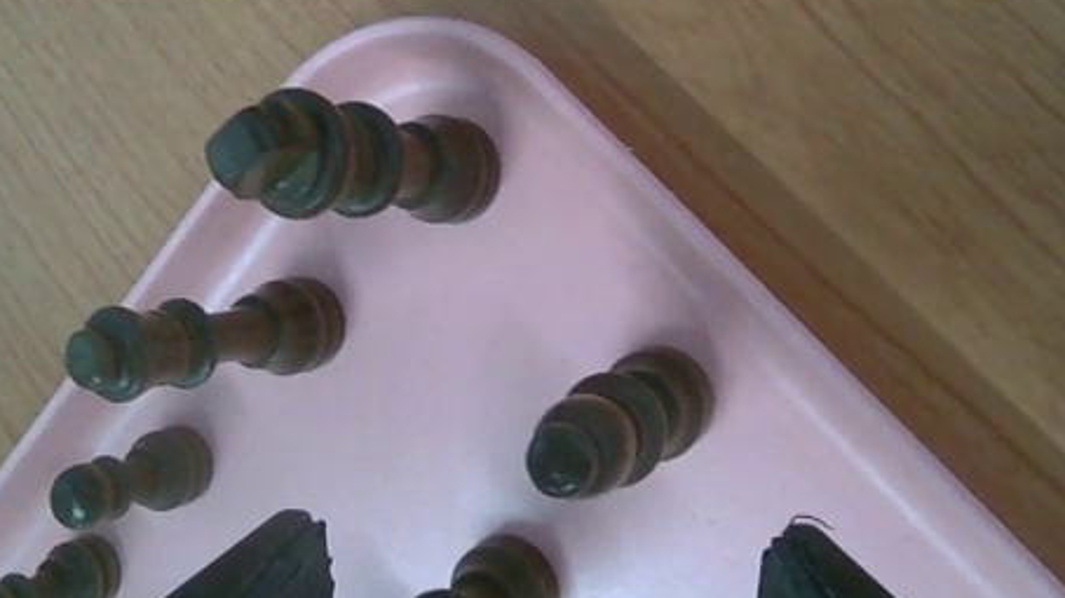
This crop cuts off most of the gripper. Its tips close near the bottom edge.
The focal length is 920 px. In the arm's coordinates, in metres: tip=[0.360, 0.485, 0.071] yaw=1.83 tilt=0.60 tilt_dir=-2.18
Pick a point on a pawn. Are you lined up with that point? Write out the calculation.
Pawn: pixel (632, 416)
Going straight down, the gripper lands at: (685, 465)
Offset right in the image ≈ 0.001 m
Offset up in the image ≈ 0.012 m
Image right, in the arm's axes = (cos(yaw), sin(yaw)) = (cos(1.83), sin(1.83)) = (-0.256, 0.967)
Image up, in the arm's axes = (-sin(yaw), cos(yaw)) = (-0.967, -0.256)
Move = offset right × image right + offset up × image up = 0.001 × (-0.256, 0.967) + 0.012 × (-0.967, -0.256) = (-0.012, -0.002) m
Goal = tip + move = (0.360, 0.485) + (-0.012, -0.002) = (0.348, 0.483) m
Length of the move = √((-0.012)² + (-0.002)²) = 0.012 m
Lined up (within 0.02 m)? 0.012 < 0.02, so yes
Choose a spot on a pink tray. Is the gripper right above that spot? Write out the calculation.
Pink tray: pixel (482, 317)
Going straight down, the gripper lands at: (685, 465)
Offset right in the image ≈ -0.035 m
Offset up in the image ≈ 0.021 m
Image right, in the arm's axes = (cos(yaw), sin(yaw)) = (cos(1.83), sin(1.83)) = (-0.256, 0.967)
Image up, in the arm's axes = (-sin(yaw), cos(yaw)) = (-0.967, -0.256)
Move = offset right × image right + offset up × image up = -0.035 × (-0.256, 0.967) + 0.021 × (-0.967, -0.256) = (-0.011, -0.039) m
Goal = tip + move = (0.360, 0.485) + (-0.011, -0.039) = (0.349, 0.446) m
Length of the move = √((-0.011)² + (-0.039)²) = 0.041 m
Lined up (within 0.02 m)? 0.041 ≥ 0.02, so no
